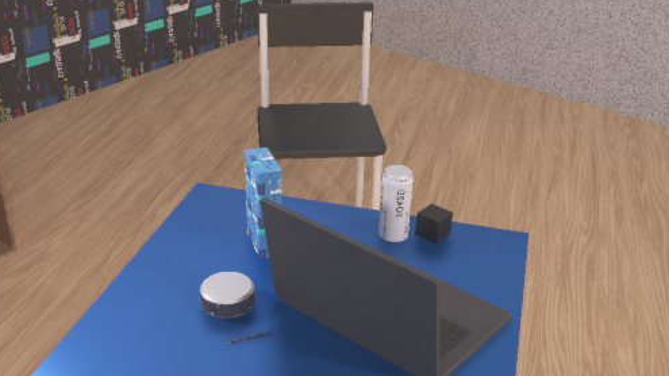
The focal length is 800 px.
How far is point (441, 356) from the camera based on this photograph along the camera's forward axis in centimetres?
116.0

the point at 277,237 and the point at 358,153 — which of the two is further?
the point at 358,153

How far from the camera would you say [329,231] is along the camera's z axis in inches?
43.37

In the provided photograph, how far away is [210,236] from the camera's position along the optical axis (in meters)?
1.448

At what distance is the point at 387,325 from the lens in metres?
1.121

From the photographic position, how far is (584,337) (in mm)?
2627

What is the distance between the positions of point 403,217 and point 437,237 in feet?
0.246

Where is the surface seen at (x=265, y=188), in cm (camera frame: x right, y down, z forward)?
(-11.4, 0.1, 132.1)

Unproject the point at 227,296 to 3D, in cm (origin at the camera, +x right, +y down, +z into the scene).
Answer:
(-16.5, 16.8, 123.3)

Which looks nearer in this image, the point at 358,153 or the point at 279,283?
the point at 279,283

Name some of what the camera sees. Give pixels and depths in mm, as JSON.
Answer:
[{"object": "laptop", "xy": [376, 296], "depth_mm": 1104}, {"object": "box", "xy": [257, 187], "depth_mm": 1324}, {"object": "can", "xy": [395, 203], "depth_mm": 1402}]

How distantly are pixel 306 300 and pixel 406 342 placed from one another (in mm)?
192

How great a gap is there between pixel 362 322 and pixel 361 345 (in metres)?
0.052

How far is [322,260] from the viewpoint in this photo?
1.147 meters

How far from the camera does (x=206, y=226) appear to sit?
58.13 inches

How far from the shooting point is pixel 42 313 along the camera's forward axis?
2.653m

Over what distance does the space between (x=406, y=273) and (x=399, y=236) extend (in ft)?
1.321
